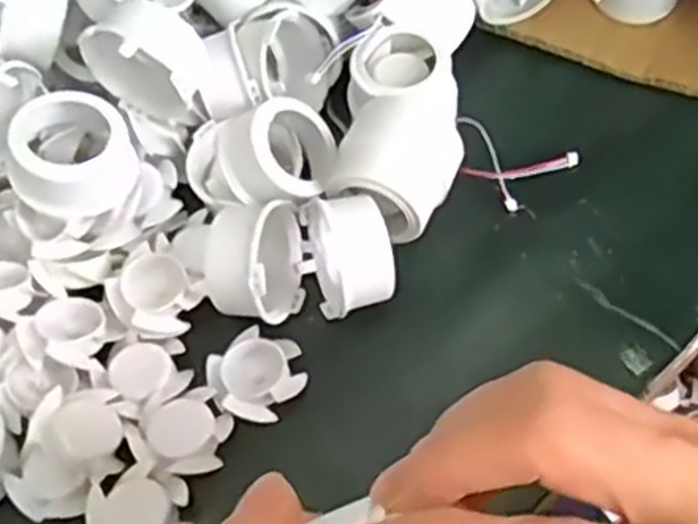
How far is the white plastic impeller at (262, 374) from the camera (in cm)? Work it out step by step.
Edges: (287, 339), (224, 411)
Actual span ≈ 4.2 cm
Apparent span = √((287 - 224)² + (411 - 339)²) = 96 px
Focal length ≈ 890 px
Depth = focal length · actual span / apparent span = 890 · 4.2 / 96 = 38.9 cm
